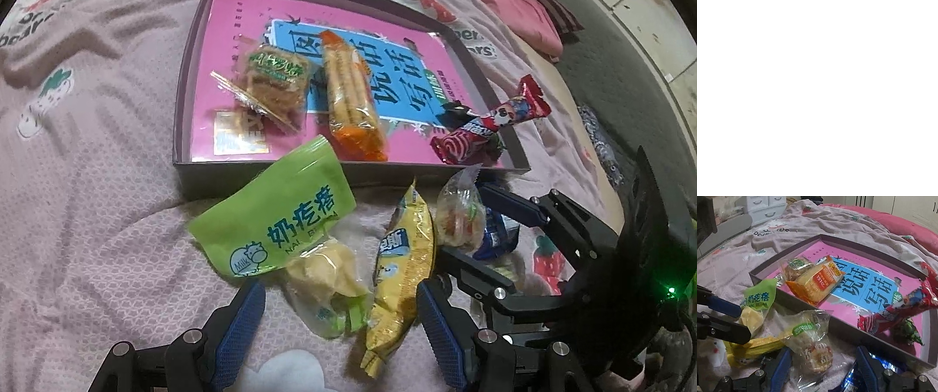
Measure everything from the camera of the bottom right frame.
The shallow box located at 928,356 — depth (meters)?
0.100 m
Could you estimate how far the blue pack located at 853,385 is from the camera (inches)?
3.5 in
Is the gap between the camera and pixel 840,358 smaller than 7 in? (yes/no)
yes
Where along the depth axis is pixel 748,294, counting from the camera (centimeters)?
16.8 cm
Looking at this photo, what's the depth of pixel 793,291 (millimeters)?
166 mm
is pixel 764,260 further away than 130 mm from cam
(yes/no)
yes
